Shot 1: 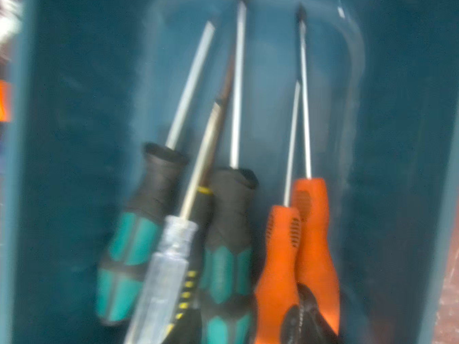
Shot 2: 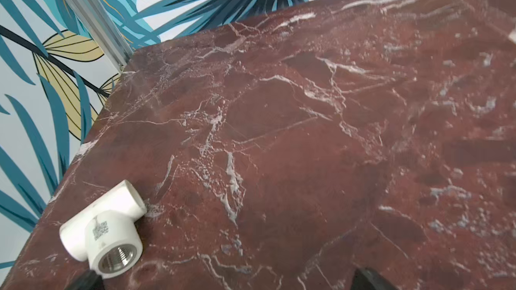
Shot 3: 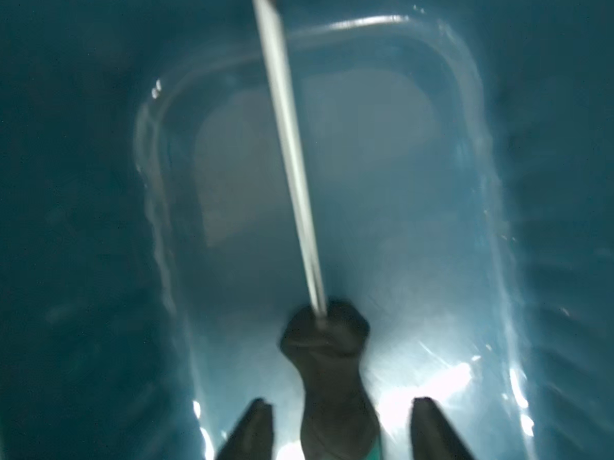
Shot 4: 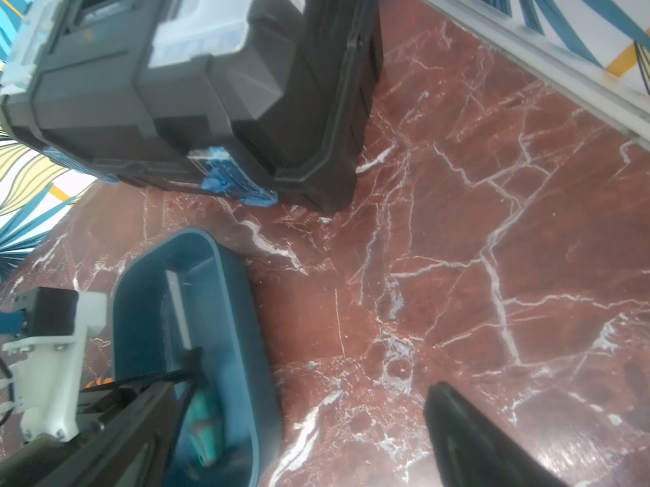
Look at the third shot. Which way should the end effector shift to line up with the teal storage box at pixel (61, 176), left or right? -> Left.
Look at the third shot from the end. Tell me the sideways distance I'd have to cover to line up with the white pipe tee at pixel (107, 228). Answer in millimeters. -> Left 91 millimeters.
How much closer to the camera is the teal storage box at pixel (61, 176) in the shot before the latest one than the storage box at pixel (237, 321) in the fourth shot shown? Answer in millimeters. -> 149 millimeters.
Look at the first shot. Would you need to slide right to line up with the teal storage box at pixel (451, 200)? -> Yes.
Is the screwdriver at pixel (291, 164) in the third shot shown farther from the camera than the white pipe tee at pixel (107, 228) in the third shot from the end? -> No.
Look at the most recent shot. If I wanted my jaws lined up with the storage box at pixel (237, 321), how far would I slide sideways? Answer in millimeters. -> Left 59 millimeters.
